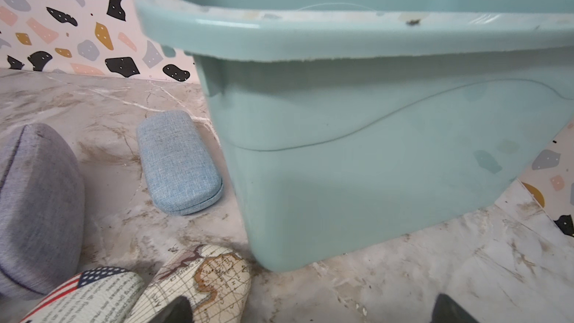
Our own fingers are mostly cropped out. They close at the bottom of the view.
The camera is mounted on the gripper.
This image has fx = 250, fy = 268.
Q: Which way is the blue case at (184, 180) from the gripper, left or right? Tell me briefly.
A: Left, no doubt.
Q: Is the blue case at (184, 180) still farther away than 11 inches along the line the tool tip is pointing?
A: No.
